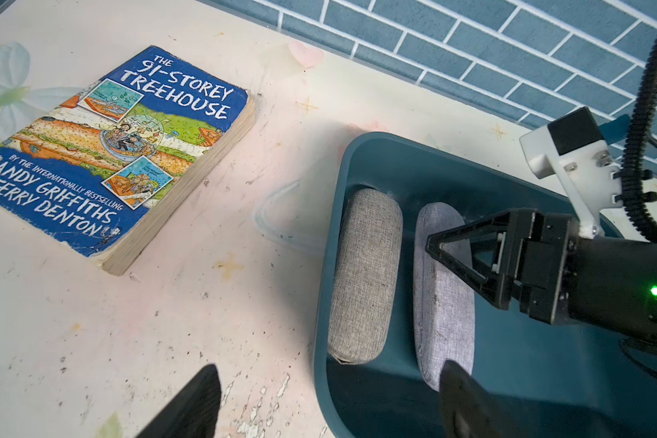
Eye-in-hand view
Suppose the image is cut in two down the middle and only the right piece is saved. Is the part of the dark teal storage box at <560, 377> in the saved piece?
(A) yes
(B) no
A
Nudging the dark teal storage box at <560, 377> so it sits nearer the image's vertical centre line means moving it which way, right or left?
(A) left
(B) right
A
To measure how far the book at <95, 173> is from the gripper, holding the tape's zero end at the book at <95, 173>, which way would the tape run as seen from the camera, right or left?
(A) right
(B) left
A
